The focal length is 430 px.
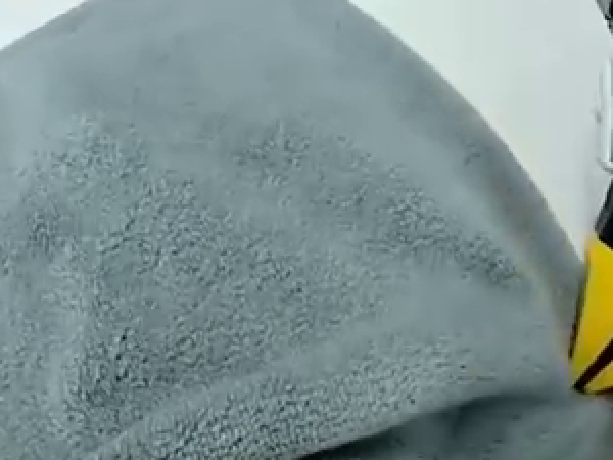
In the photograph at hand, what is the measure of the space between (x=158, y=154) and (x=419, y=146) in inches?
3.89

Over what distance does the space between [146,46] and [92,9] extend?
0.067 m

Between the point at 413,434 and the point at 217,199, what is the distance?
9.7 cm

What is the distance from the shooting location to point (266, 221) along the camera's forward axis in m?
0.142

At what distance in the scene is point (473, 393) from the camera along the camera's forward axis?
110 millimetres

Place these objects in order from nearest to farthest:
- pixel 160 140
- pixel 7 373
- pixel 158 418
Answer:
pixel 158 418 → pixel 7 373 → pixel 160 140

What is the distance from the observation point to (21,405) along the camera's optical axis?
11.1 centimetres

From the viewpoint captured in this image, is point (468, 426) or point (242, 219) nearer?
point (468, 426)

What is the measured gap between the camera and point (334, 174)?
152mm

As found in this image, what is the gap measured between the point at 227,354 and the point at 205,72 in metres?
0.126

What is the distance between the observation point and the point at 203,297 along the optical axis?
0.415 feet

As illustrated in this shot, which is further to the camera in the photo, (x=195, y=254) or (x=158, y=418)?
(x=195, y=254)

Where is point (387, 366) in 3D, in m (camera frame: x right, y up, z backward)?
(0.022, -0.034, -0.108)

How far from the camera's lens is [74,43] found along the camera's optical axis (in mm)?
200

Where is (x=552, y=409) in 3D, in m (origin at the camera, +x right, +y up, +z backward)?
(0.084, -0.052, -0.116)

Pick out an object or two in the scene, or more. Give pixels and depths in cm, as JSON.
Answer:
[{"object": "grey towel", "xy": [182, 242], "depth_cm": 13.6}]

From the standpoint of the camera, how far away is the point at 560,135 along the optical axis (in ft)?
0.573

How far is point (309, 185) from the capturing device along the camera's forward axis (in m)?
0.150
